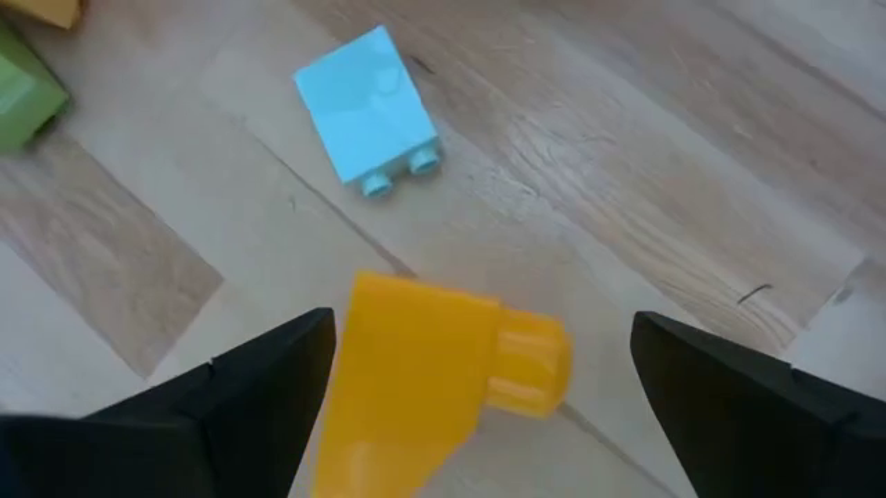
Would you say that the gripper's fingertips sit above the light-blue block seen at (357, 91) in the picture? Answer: No.
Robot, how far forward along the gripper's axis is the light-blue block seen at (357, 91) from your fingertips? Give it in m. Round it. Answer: About 0.05m along the axis.
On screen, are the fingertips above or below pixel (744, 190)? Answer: The fingertips appear below pixel (744, 190) in the photo.
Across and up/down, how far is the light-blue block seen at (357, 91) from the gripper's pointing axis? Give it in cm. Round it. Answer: You'd move 4cm to the left and 5cm up.
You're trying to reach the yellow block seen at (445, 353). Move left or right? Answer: Left!
